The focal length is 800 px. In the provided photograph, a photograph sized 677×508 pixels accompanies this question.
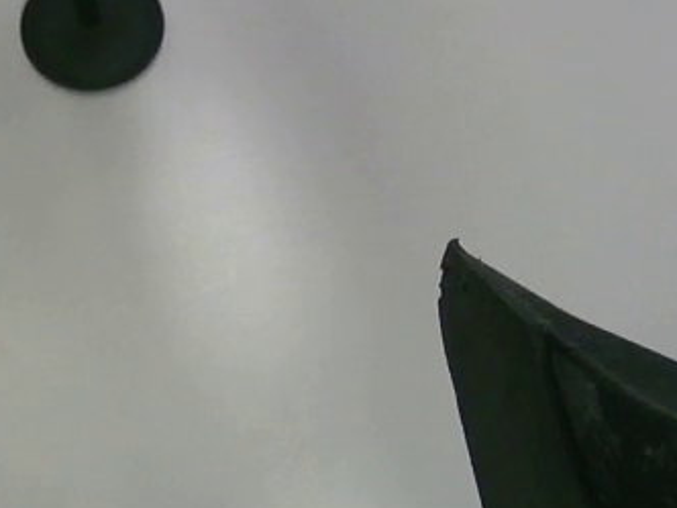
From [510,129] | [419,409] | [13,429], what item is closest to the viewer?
[13,429]

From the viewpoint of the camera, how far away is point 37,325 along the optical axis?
1.774 feet

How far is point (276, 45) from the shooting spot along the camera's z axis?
2.005 ft

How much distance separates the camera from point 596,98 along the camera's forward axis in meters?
0.644

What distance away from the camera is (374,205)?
23.51 inches

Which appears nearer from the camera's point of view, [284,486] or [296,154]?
[284,486]

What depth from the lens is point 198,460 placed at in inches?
21.32

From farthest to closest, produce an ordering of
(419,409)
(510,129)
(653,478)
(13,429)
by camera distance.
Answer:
1. (510,129)
2. (419,409)
3. (13,429)
4. (653,478)

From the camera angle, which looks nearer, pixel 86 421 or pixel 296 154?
pixel 86 421

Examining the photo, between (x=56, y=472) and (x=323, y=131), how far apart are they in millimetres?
303

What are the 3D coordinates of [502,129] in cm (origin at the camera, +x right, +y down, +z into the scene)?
(12.5, -9.6, 62.6)

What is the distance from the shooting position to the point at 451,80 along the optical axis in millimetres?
628

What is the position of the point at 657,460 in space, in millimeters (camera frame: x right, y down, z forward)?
(28, 18, 78)

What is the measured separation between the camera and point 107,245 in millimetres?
559

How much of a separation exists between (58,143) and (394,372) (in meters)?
0.292

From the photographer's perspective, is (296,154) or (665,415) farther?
(296,154)

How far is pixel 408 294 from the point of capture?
1.927 feet

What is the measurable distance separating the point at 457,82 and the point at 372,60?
0.225 feet

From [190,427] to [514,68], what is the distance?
0.366 meters

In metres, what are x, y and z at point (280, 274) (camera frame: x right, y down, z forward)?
(-0.042, 0.014, 0.575)

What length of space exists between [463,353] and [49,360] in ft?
1.503

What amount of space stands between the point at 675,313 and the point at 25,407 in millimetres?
464

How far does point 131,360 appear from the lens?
54.7 centimetres
